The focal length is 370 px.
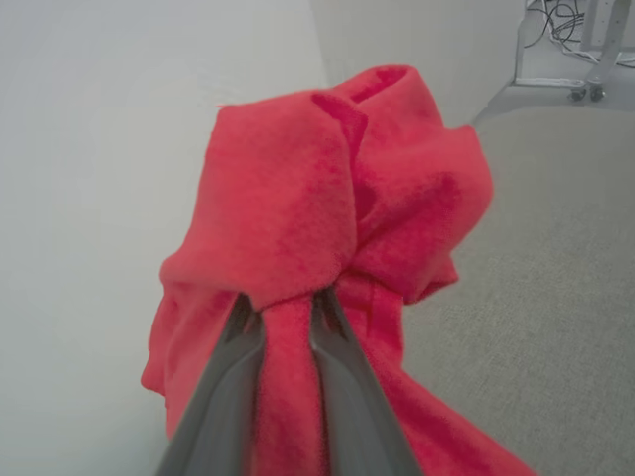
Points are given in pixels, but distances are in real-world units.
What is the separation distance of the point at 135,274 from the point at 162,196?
92mm

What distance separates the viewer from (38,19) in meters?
0.279

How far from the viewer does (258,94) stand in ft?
1.511

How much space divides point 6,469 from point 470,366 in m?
0.462

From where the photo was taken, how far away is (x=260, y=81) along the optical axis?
0.458 meters

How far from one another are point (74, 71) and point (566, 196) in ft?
1.735

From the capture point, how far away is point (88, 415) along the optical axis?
39.0 cm

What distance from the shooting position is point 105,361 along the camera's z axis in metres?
0.391

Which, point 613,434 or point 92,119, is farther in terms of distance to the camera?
point 92,119

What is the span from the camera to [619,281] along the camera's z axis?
0.339 meters

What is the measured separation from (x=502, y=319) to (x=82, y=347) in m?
0.413

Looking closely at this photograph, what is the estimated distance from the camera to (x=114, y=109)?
34.0 cm

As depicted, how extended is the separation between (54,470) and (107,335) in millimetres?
163

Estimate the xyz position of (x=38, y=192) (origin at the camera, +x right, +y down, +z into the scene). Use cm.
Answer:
(-24.6, -4.1, 30.9)

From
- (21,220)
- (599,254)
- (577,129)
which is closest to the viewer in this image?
(21,220)

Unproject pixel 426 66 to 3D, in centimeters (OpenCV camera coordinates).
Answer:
(21.4, -33.8, 75.1)

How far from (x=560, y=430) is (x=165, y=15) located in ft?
1.570

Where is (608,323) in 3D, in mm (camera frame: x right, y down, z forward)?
(238, 70, 308)

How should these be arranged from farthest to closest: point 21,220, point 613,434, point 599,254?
point 599,254
point 21,220
point 613,434

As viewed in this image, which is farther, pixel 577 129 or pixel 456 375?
pixel 577 129

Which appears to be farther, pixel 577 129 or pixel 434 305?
pixel 577 129

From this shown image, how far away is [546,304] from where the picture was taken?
0.333 metres

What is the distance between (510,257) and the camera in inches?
15.20
